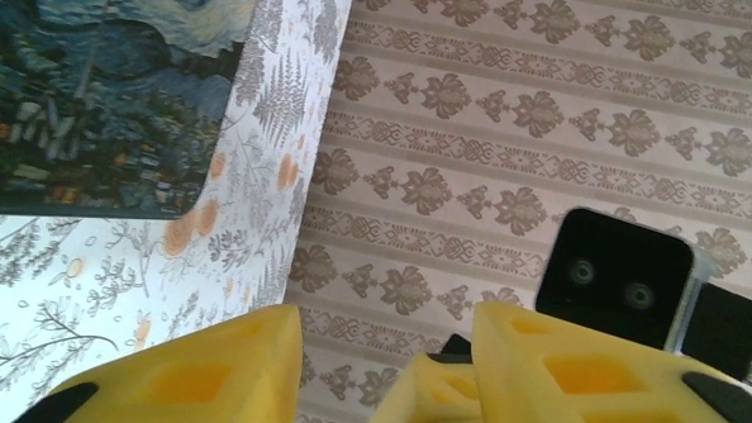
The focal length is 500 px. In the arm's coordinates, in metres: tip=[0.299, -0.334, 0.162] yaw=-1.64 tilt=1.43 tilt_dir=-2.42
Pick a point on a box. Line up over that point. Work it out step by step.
Box: pixel (109, 17)
Spot straight below the gripper: (44, 252)
Gap right in the image: about 0.049 m
Gap up in the image: about 0.011 m
Image right, in the arm's axes = (cos(yaw), sin(yaw)) = (cos(-1.64), sin(-1.64)) = (-0.069, -0.998)
Image up, in the arm's axes = (-sin(yaw), cos(yaw)) = (0.998, -0.069)
Move = gap right * image right + gap up * image up = 0.049 * (-0.069, -0.998) + 0.011 * (0.998, -0.069) = (0.008, -0.050) m
Goal = tip + move = (0.299, -0.334) + (0.008, -0.050) = (0.307, -0.384) m
Length of the move = sqrt(0.008^2 + (-0.050)^2) = 0.051 m
Lined up to begin with (within 0.02 m)? 0.051 >= 0.02, so no
